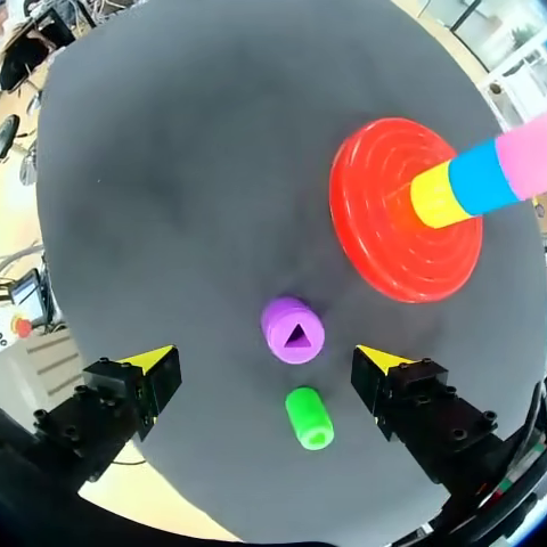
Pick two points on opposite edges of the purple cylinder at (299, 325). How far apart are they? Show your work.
Actual span ~ 2.9 cm
Opposite edges: (267, 342), (317, 317)
Apparent span = sqrt((317 - 267)**2 + (342 - 317)**2) = 56 px
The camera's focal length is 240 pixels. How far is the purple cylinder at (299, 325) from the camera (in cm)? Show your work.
Distance from the camera = focal length * actual span / apparent span = 240 * 2.9 / 56 = 12.4 cm
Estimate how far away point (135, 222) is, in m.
0.17
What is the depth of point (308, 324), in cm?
12.4
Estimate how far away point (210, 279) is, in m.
0.17
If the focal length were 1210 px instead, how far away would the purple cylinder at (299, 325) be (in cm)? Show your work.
Distance from the camera = focal length * actual span / apparent span = 1210 * 2.9 / 56 = 62.7 cm
